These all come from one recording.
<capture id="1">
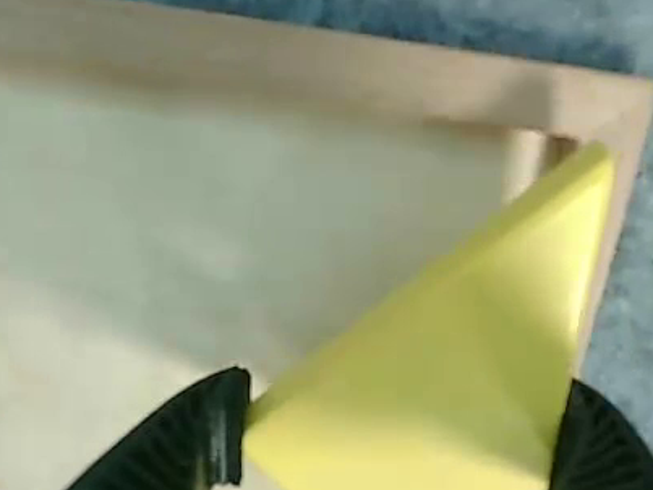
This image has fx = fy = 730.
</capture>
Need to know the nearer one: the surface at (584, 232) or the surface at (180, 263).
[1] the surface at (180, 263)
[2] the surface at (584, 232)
[2]
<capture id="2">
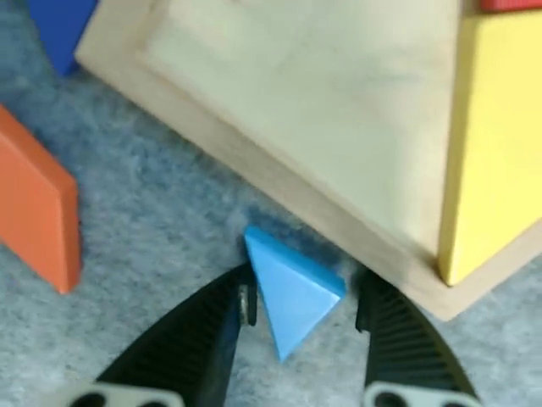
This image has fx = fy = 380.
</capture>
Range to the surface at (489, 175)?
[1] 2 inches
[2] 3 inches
[2]
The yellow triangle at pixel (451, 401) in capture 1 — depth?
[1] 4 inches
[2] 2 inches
[1]
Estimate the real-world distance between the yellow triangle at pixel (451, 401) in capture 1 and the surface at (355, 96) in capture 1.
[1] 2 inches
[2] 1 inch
[1]
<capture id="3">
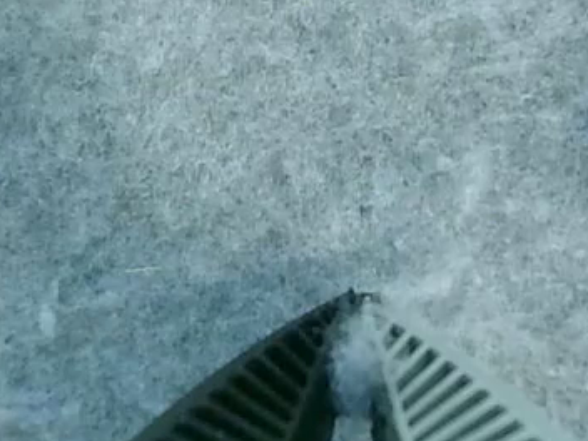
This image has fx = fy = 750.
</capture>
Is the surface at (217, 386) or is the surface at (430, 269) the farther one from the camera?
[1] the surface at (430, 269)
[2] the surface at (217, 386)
[1]
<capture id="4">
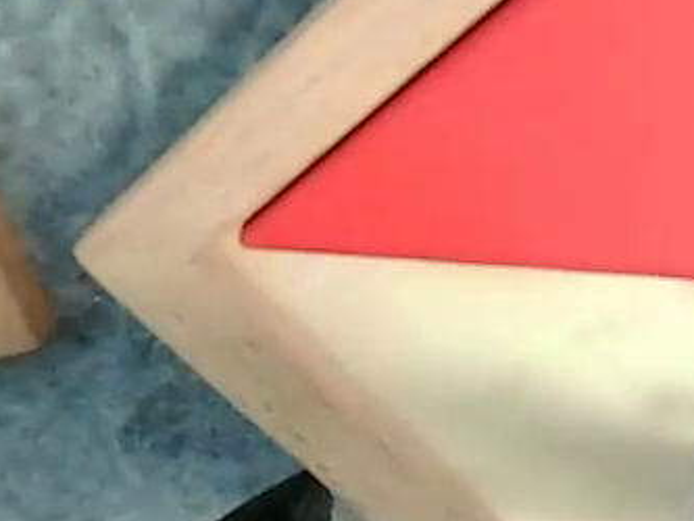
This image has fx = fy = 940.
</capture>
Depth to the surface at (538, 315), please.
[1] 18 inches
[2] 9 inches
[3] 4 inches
[3]
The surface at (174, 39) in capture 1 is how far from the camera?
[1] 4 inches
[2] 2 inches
[1]
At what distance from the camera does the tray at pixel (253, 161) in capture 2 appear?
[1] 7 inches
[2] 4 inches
[2]
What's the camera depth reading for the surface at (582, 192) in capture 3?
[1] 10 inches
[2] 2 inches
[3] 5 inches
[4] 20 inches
[3]
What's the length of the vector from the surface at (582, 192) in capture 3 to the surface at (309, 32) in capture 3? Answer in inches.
2 inches
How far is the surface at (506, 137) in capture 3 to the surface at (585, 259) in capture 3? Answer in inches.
1 inch
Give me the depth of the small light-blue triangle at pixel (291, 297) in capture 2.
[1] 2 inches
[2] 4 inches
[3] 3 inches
[2]
